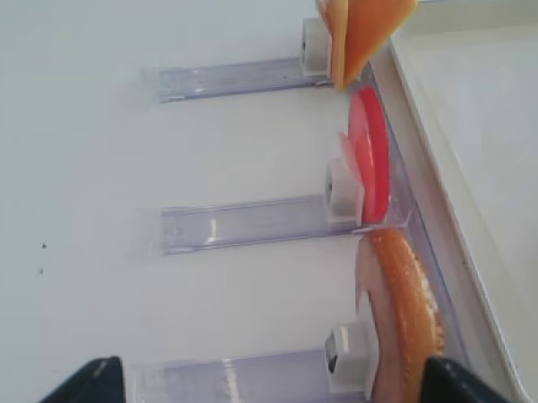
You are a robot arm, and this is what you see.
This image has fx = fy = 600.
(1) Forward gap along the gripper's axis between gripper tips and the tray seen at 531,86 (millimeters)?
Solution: 373mm
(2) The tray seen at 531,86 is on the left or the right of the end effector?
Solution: right
